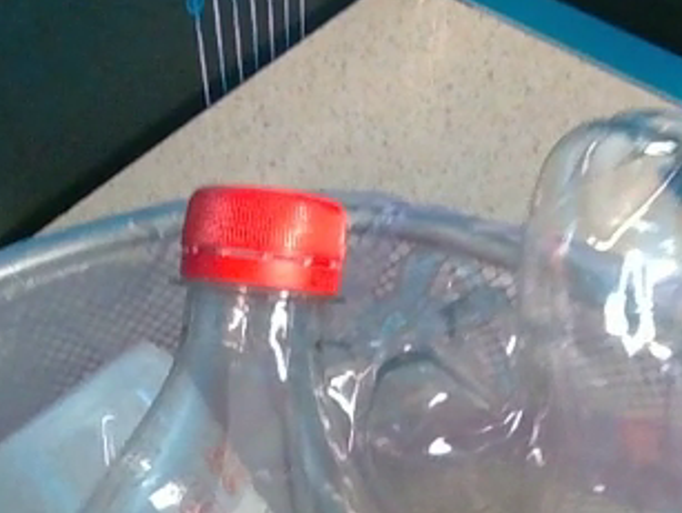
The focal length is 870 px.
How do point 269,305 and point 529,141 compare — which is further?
point 529,141

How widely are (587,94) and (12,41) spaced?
42.0 centimetres

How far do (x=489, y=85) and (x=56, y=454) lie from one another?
533mm

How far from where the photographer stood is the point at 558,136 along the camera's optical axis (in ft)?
2.088

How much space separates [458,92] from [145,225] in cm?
49.1

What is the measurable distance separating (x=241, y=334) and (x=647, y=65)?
646 millimetres

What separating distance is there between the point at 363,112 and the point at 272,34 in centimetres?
10.0

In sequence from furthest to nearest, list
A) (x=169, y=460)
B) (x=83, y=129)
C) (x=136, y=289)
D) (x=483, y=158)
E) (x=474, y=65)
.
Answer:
(x=474, y=65) → (x=483, y=158) → (x=83, y=129) → (x=136, y=289) → (x=169, y=460)

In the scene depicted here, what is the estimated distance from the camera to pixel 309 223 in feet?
0.502

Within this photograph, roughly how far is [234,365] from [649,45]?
0.663 m

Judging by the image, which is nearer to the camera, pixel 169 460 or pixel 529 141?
pixel 169 460

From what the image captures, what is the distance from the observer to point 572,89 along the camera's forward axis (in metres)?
0.669

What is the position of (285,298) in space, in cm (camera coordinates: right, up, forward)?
(-1.0, -0.7, 15.5)

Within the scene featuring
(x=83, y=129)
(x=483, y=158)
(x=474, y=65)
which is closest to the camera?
(x=83, y=129)

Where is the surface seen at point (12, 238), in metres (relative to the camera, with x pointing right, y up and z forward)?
(-0.212, 0.012, 0.554)

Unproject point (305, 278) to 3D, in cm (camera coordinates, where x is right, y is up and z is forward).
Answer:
(-0.6, -0.4, 15.3)

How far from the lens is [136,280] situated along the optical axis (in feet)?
0.707

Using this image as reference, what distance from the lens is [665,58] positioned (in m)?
0.715

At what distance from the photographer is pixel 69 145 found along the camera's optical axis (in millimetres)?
555

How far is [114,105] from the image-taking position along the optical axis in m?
0.568

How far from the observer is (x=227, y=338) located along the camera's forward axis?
0.153 m

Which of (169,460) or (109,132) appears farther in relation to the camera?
(109,132)

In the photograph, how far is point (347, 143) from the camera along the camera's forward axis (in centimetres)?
62.3
